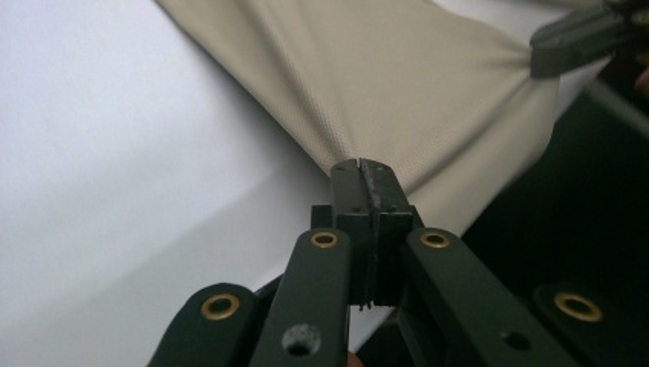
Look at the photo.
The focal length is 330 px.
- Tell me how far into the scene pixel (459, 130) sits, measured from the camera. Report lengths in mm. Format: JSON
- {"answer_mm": 161}
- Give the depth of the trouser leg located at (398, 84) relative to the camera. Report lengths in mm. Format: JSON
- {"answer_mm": 176}
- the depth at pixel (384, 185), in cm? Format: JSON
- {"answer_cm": 9.3}
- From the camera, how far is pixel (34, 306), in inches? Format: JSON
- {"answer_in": 4.3}
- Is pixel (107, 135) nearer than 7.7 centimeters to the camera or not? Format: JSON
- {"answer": false}
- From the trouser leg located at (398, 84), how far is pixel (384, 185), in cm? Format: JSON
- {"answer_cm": 10.1}
